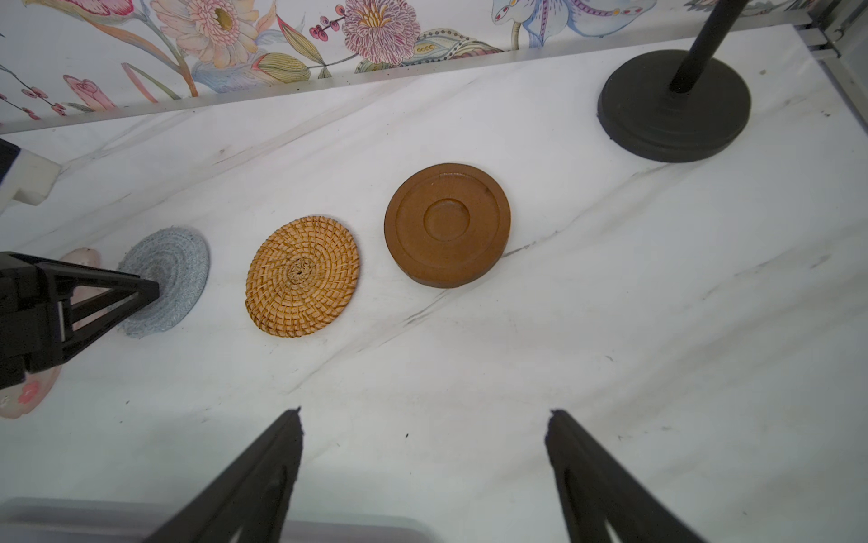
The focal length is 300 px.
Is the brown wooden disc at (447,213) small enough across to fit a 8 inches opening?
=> Yes.
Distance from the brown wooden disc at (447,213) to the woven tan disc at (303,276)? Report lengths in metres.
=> Around 0.138 metres, point to point.
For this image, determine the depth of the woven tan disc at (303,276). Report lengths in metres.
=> 0.269 metres, roughly.
